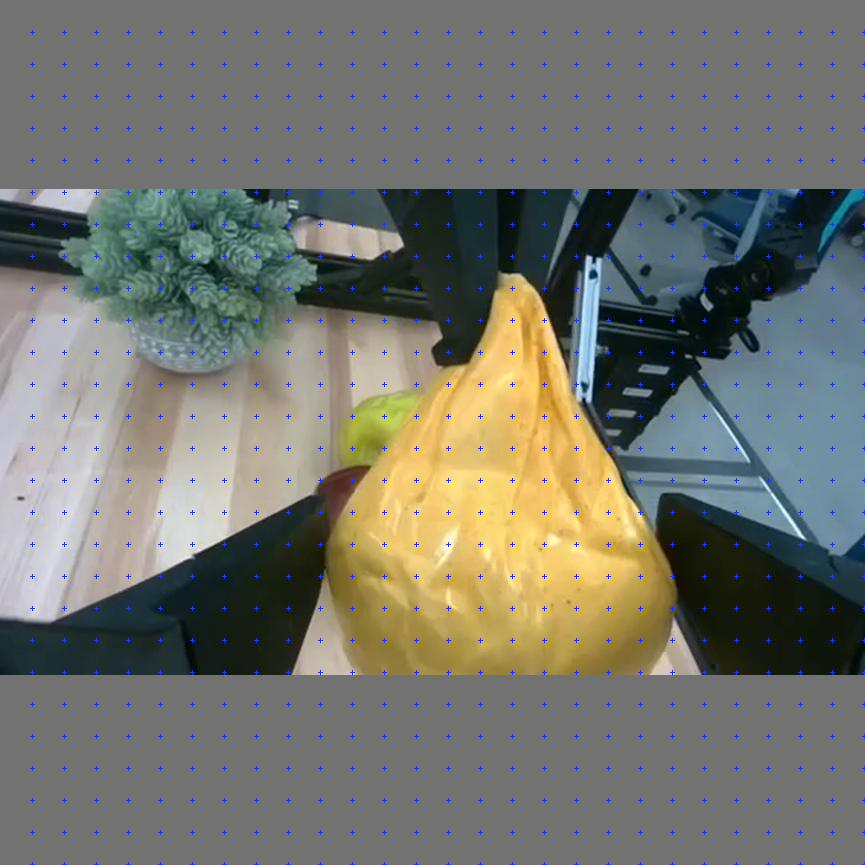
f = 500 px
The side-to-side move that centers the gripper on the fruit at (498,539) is 0.1 inches to the left.
